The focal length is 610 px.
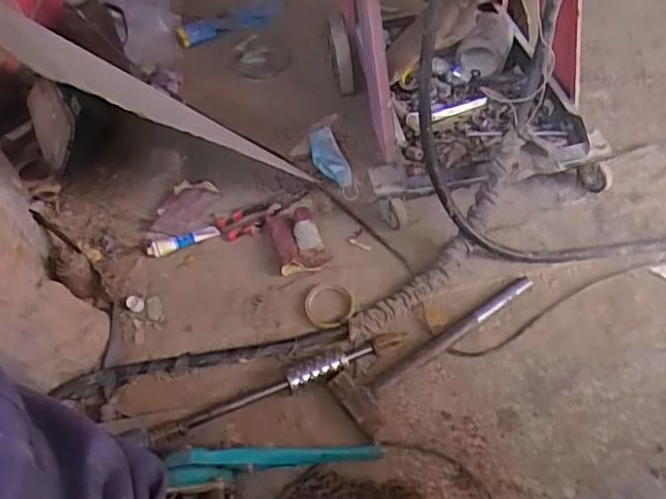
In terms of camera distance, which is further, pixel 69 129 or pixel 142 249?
pixel 69 129

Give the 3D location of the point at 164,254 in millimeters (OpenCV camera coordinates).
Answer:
(-338, 11, 1231)

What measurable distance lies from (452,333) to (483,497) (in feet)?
0.852

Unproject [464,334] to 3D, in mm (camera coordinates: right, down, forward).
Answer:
(222, 144, 1022)

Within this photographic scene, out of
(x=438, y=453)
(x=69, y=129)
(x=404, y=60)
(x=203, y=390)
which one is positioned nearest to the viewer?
(x=438, y=453)

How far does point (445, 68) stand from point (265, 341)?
68.5 cm

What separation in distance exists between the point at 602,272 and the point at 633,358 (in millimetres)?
174

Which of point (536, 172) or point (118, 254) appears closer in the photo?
point (536, 172)

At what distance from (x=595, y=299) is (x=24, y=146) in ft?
4.205

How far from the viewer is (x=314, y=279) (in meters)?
1.121

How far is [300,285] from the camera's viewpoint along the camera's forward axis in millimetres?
1117

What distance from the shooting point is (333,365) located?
0.990m

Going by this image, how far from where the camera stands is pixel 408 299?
1054mm

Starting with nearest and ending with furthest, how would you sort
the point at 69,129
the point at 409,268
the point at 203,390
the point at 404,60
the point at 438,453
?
1. the point at 438,453
2. the point at 203,390
3. the point at 409,268
4. the point at 404,60
5. the point at 69,129

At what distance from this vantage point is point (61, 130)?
1429mm

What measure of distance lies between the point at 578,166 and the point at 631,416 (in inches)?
18.52

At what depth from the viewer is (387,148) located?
1160 millimetres

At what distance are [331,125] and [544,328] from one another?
2.273 ft

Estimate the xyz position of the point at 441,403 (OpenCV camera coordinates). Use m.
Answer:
(0.174, 0.248, 0.976)

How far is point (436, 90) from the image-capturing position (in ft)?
4.142

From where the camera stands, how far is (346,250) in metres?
1.196

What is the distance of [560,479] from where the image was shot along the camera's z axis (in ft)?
2.855

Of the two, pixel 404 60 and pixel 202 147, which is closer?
pixel 404 60
